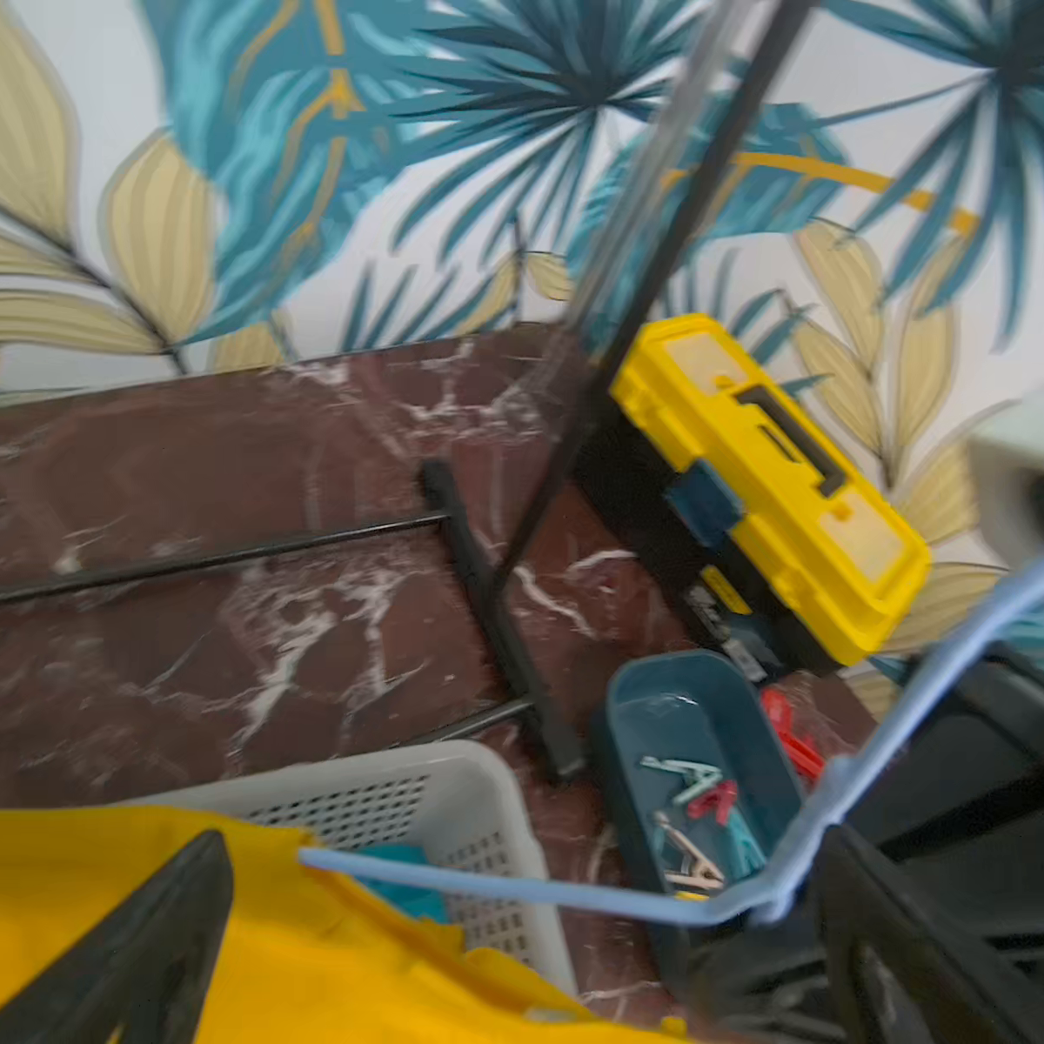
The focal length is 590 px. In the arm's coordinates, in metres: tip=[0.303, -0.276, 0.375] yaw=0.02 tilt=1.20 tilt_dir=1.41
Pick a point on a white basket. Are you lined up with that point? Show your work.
White basket: at (437, 795)
Spot straight below the gripper: (274, 984)
Error right in the image ~ 0.069 m
Error up in the image ~ 0.089 m
Image right, in the arm's axes = (cos(yaw), sin(yaw)) = (cos(0.02), sin(0.02)) = (1.000, 0.020)
Image up, in the arm's axes = (-sin(yaw), cos(yaw)) = (-0.020, 1.000)
Move = error right * image right + error up * image up = 0.069 * (1.000, 0.020) + 0.089 * (-0.020, 1.000) = (0.067, 0.090) m
Goal = tip + move = (0.303, -0.276) + (0.067, 0.090) = (0.370, -0.186) m
Distance to move = sqrt(0.067**2 + 0.090**2) = 0.112 m
Lined up (within 0.02 m)? 0.112 >= 0.02, so no
